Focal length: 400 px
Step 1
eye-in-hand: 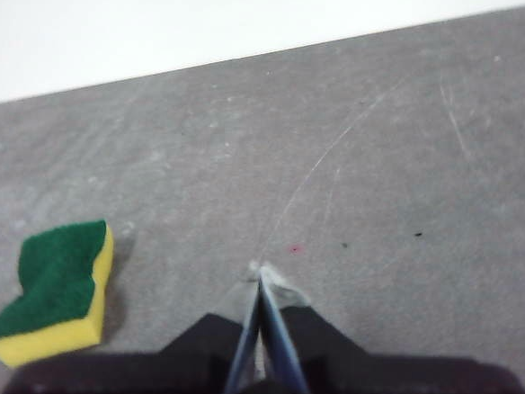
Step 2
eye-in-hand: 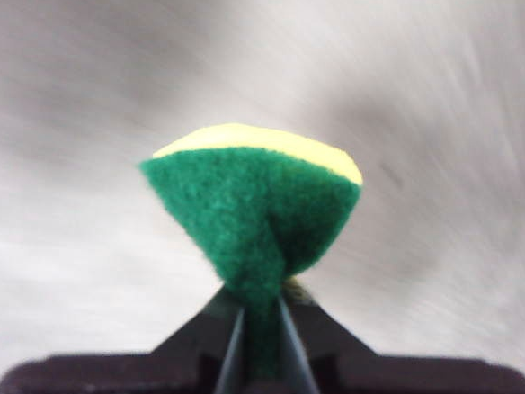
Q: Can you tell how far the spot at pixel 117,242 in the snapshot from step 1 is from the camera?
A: Around 359 mm
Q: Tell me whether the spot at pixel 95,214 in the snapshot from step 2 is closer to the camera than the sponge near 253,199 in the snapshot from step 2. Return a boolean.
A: False
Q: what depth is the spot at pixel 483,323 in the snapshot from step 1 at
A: Around 232 mm
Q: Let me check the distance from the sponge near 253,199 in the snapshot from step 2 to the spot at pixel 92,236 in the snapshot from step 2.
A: Around 159 mm
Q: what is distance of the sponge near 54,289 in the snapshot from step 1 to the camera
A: Around 275 mm
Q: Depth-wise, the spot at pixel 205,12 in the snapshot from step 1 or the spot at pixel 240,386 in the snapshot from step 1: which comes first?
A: The spot at pixel 240,386 in the snapshot from step 1
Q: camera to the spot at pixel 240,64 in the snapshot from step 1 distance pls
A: Around 728 mm
